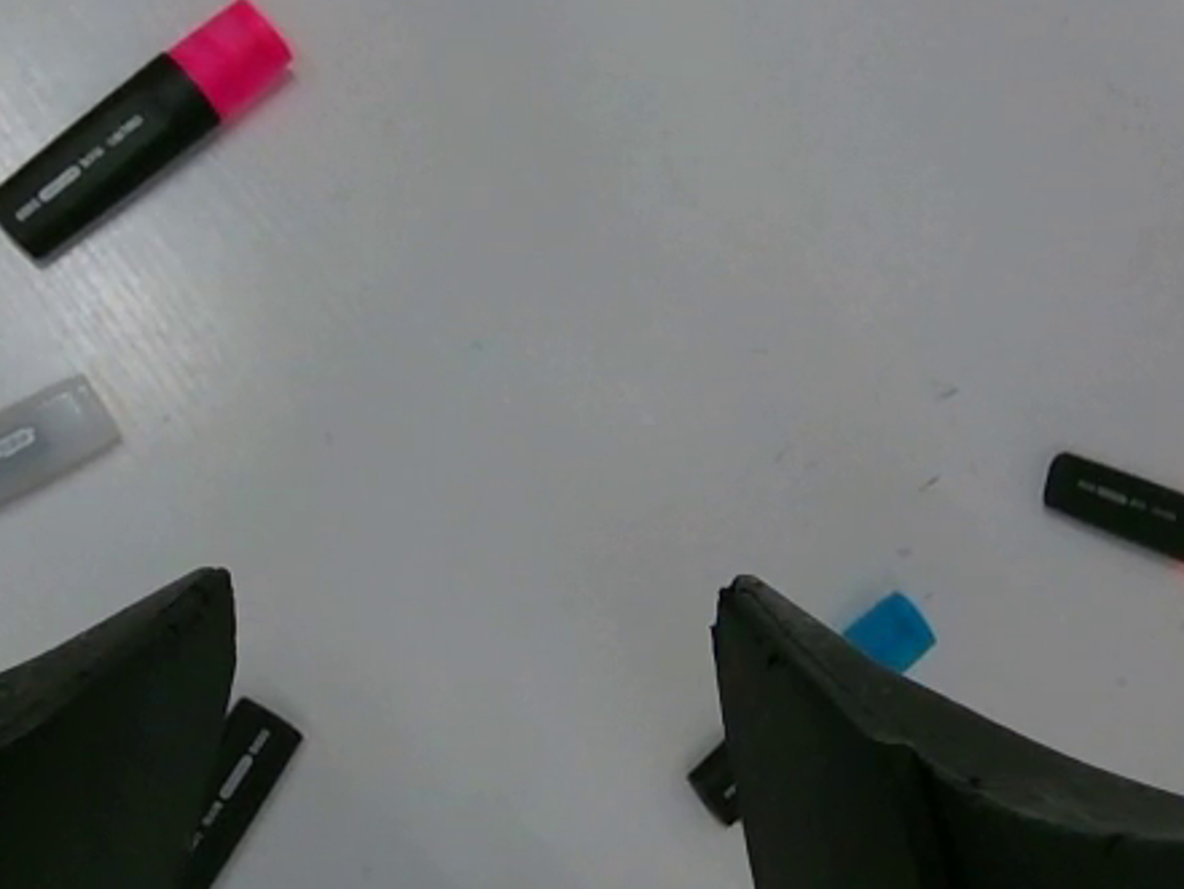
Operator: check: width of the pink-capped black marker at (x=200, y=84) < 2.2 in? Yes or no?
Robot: Yes
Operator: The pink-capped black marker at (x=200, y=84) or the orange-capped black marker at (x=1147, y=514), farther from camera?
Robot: orange-capped black marker
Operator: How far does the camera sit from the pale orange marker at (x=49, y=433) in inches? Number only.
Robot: 12.6
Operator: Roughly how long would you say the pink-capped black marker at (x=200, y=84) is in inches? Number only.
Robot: 4.1
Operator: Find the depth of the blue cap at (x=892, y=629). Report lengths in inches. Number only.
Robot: 15.1
